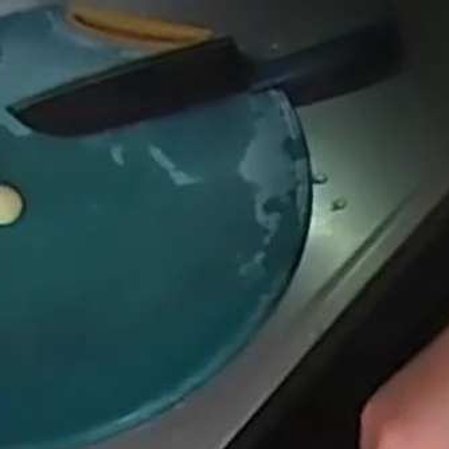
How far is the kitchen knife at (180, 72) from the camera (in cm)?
74.5
